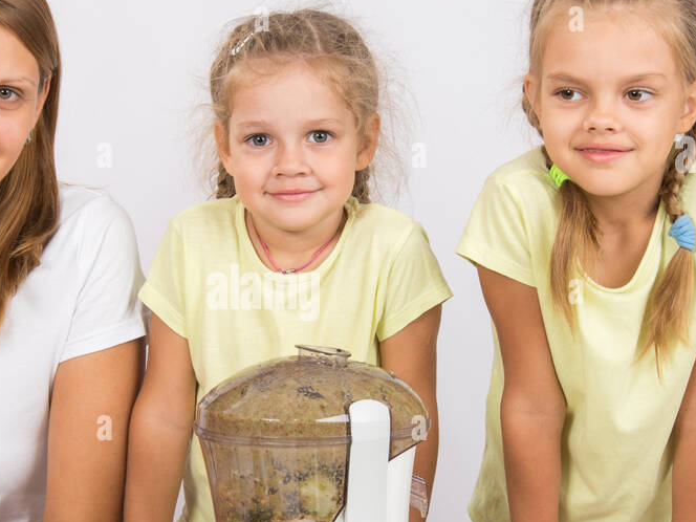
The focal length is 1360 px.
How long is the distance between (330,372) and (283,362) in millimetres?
66

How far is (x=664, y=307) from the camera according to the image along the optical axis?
6.85 feet

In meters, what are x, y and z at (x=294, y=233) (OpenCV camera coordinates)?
(-0.09, -0.04, 2.17)

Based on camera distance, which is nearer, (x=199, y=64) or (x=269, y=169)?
(x=269, y=169)

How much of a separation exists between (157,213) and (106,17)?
20.5 inches

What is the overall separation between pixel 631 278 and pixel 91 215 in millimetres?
850

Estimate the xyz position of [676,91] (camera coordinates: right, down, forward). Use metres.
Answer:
(0.48, -0.25, 2.05)

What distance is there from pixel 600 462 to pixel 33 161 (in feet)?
3.32

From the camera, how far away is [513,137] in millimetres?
3469

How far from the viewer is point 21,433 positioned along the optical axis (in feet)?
6.82

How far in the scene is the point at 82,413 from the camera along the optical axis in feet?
6.65

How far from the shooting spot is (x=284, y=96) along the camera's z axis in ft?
6.82

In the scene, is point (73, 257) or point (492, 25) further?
point (492, 25)

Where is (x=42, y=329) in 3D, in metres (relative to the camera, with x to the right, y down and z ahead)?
(-0.47, 0.10, 2.06)

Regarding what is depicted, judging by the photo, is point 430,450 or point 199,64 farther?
point 199,64

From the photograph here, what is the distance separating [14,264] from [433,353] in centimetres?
68

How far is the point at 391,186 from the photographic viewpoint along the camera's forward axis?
242 cm

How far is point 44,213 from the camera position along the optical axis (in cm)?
214

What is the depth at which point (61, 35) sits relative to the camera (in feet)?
11.4

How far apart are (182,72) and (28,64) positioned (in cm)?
139

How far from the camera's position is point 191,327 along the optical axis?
2.14m
